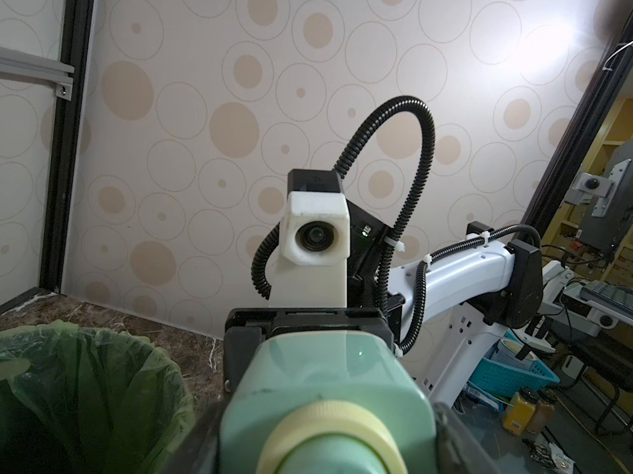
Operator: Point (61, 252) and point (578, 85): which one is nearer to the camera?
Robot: Point (578, 85)
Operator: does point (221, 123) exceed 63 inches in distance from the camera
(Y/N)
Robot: N
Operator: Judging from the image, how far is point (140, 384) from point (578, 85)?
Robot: Around 35.4 inches
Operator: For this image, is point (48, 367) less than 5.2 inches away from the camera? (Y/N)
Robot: N
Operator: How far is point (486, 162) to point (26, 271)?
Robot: Around 40.3 inches
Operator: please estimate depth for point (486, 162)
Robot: Around 27.4 inches
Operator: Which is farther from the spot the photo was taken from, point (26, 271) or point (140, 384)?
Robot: Point (26, 271)
